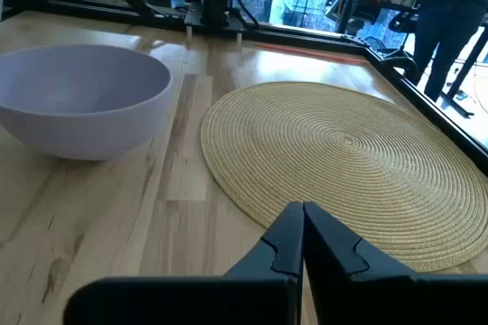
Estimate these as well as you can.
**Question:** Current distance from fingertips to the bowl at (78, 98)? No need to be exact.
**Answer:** around 30 centimeters

